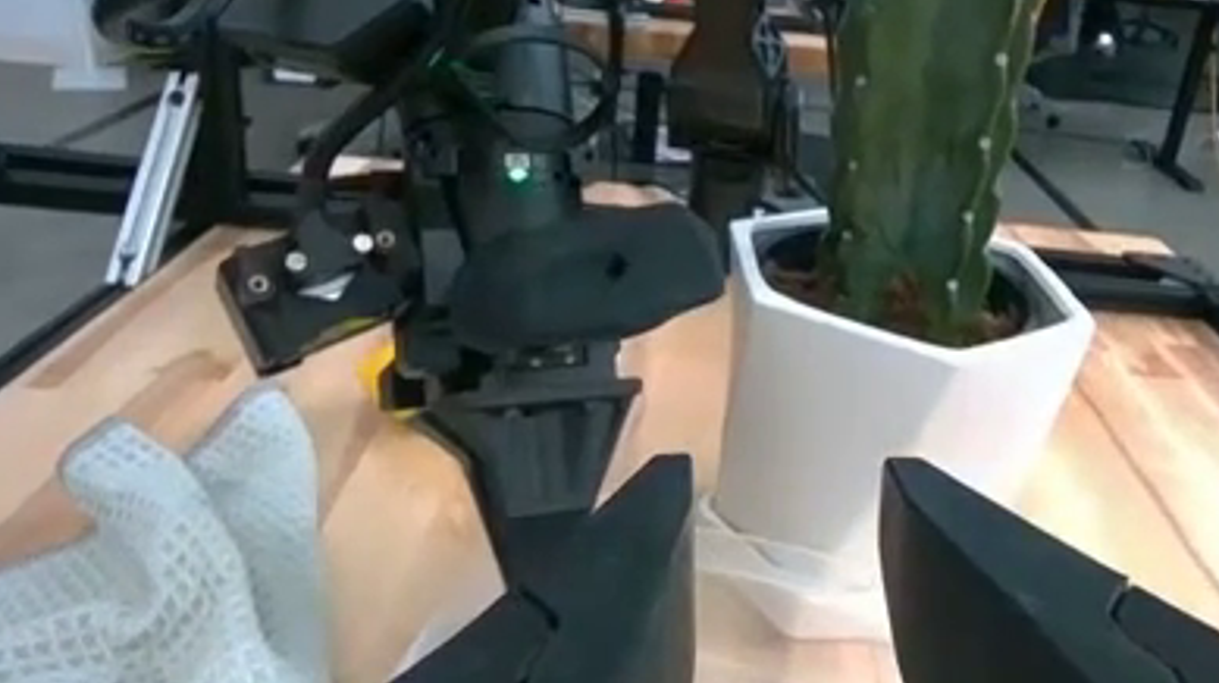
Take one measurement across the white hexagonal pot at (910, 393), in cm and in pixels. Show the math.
True span ≈ 12.1 cm
Edges: (725, 414), (1040, 447)
Span in the image = √((1040 - 725)² + (447 - 414)²) = 317 px
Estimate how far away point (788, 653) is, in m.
0.394
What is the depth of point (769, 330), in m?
0.360
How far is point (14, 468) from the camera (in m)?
0.448
